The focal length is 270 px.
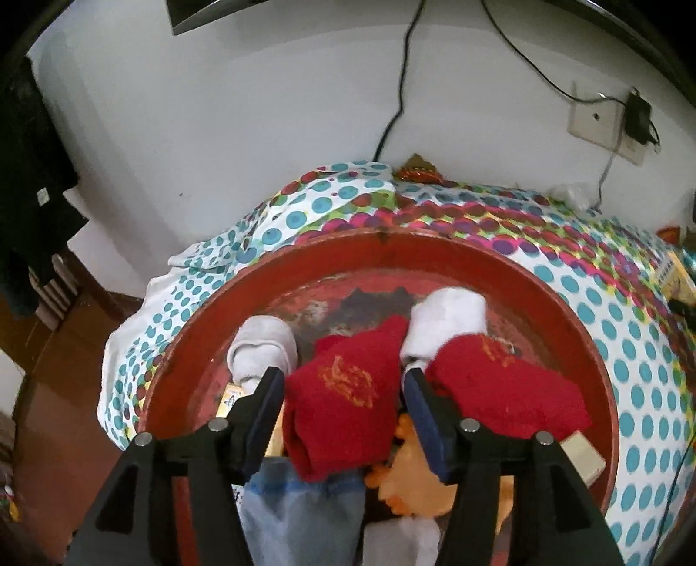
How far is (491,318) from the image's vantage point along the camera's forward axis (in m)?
0.193

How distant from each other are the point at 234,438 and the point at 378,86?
0.389 m

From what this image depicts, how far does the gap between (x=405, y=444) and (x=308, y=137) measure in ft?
1.335

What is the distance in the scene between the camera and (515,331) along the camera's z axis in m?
0.182

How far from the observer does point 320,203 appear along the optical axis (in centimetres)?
30.2

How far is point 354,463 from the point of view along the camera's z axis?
11.2 centimetres

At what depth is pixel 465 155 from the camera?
12.26 inches

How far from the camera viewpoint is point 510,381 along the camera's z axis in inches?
3.74

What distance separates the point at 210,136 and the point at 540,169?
1.795 ft

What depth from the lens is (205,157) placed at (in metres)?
0.410

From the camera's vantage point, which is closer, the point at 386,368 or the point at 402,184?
the point at 386,368

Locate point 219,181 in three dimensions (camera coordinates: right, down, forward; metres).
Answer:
(-0.246, -0.236, 0.452)

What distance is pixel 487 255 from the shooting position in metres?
0.188

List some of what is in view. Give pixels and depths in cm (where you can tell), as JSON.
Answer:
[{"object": "red sock", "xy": [343, 392], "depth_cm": 12.3}, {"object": "red basin", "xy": [579, 335]}]

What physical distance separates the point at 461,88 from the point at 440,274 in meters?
0.258

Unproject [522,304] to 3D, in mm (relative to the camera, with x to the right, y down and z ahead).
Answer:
(142, 3, 179)

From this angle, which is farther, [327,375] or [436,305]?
[436,305]

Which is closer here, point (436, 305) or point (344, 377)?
point (344, 377)
